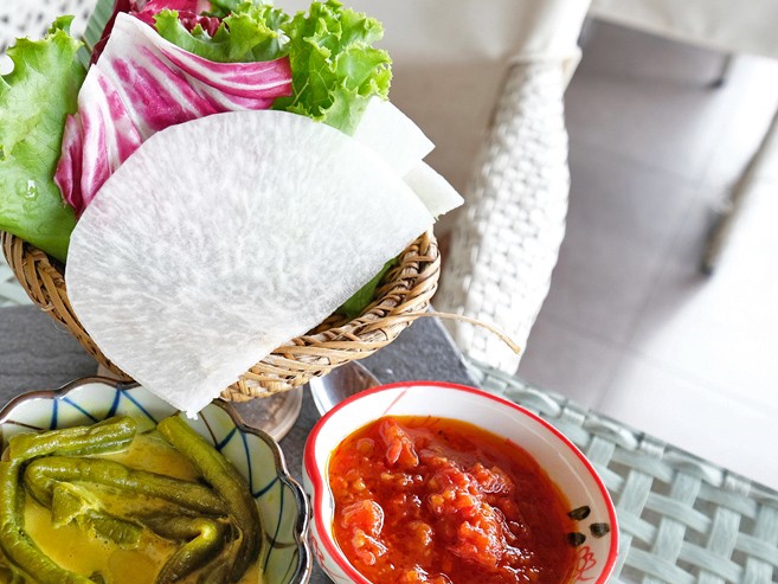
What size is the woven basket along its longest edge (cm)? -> 11.8 centimetres
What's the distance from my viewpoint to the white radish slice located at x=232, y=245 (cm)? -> 35.7 centimetres
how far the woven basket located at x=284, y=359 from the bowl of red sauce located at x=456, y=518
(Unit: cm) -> 6.8 centimetres
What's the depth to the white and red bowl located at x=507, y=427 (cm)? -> 38.8 centimetres
